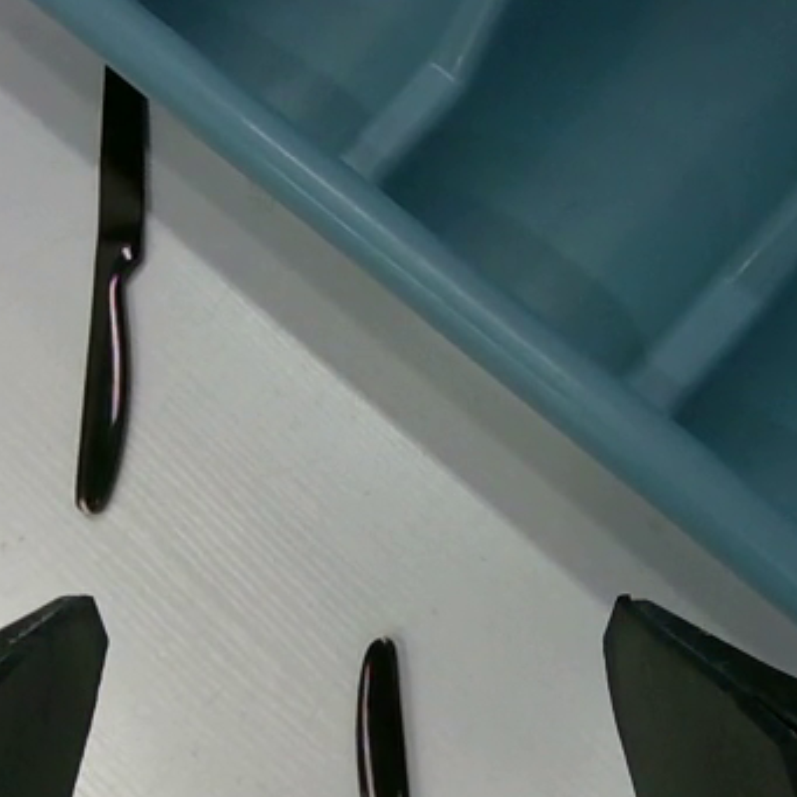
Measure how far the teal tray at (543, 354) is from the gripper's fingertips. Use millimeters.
121

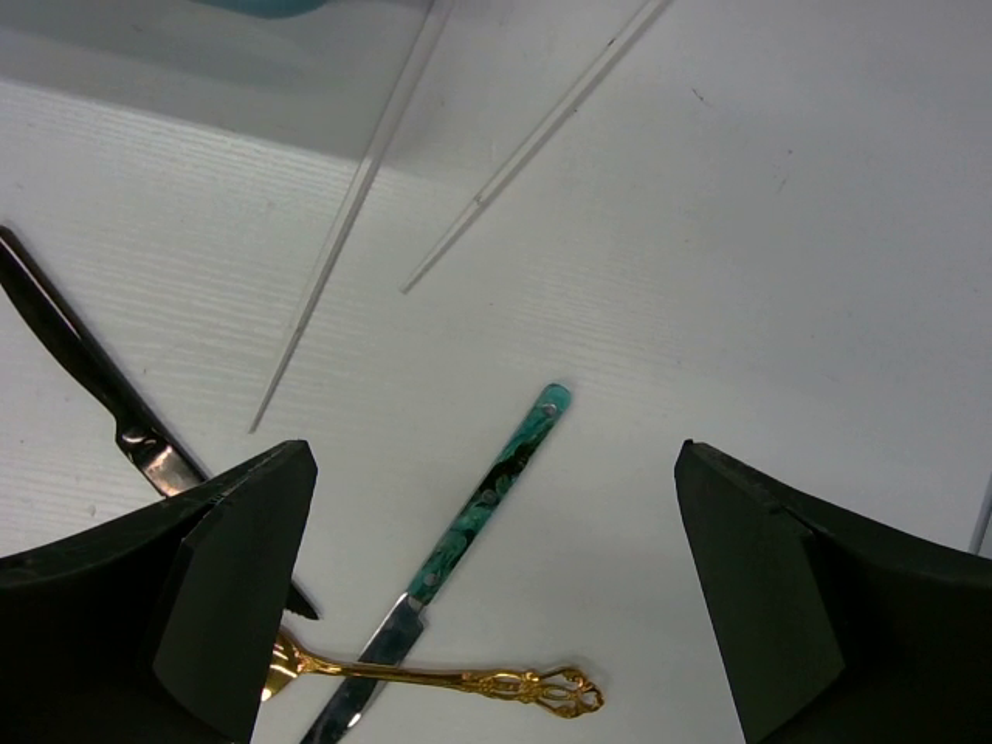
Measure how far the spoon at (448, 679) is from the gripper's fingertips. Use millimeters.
181

